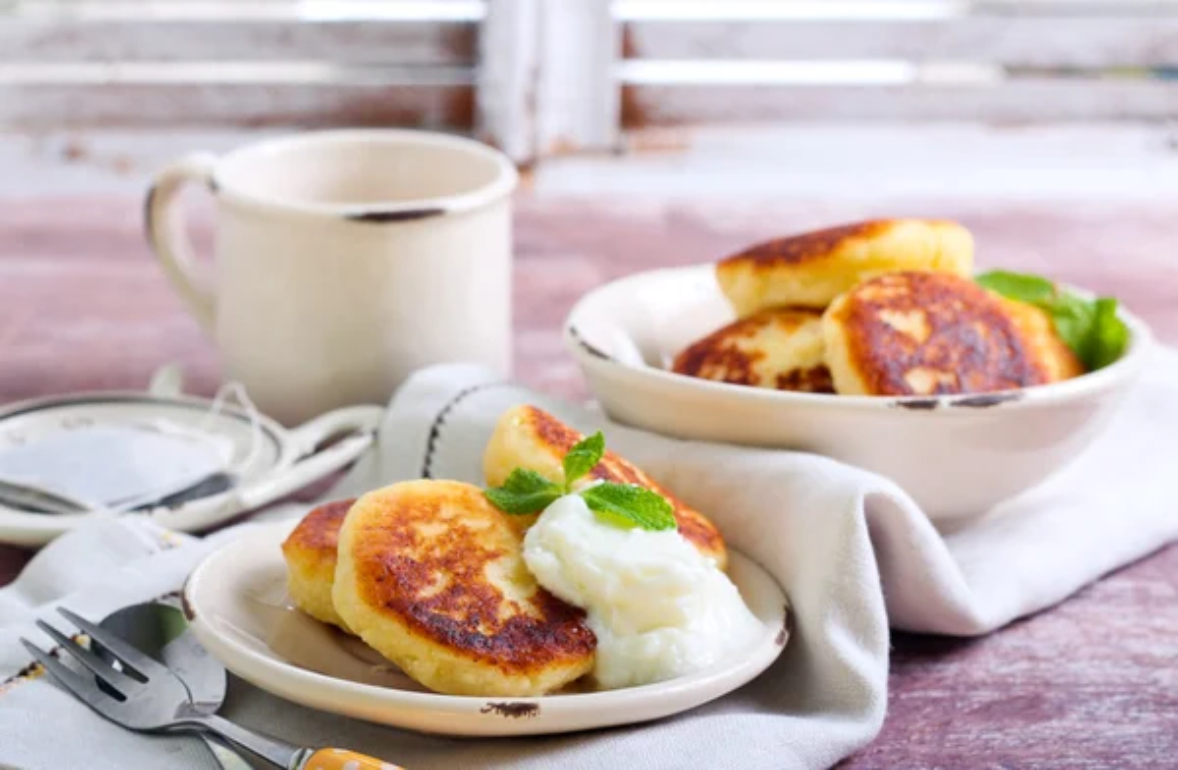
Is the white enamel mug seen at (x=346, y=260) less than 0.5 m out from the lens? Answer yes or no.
no

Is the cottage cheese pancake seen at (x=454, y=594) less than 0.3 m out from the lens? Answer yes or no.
no

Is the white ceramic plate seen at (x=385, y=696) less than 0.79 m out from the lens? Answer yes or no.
yes

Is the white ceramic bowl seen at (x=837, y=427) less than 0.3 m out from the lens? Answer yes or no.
no

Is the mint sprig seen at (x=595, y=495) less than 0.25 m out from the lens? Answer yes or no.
no

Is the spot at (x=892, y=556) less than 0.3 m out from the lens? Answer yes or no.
no

